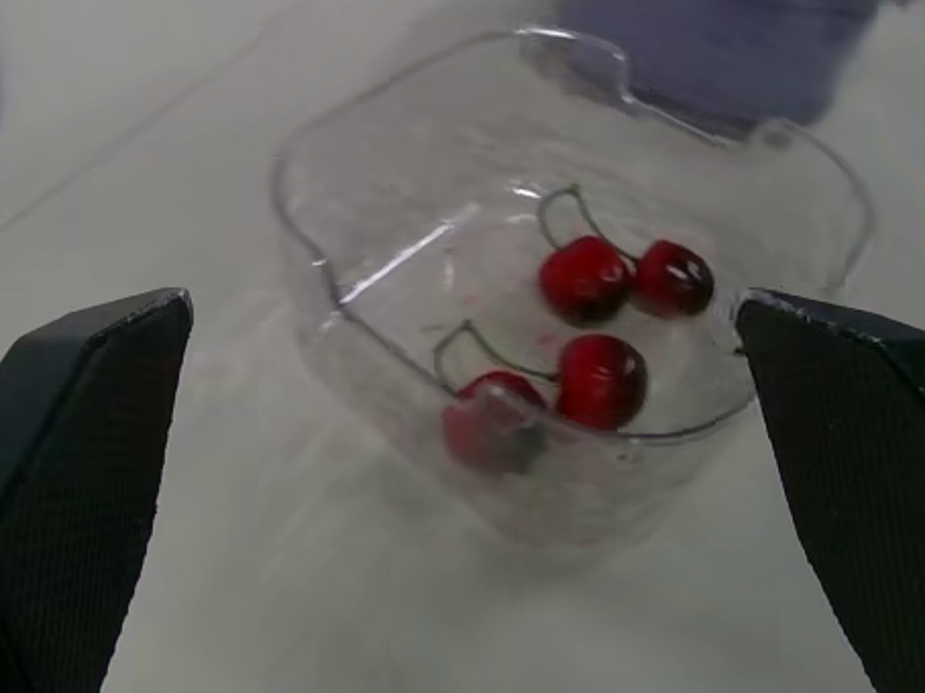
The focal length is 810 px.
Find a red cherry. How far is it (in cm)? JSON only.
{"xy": [604, 371], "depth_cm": 25.0}
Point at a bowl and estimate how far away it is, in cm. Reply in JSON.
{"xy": [422, 198], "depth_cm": 33.0}
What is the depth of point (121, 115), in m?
0.380
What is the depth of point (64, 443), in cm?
6.5
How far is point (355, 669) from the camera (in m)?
0.205
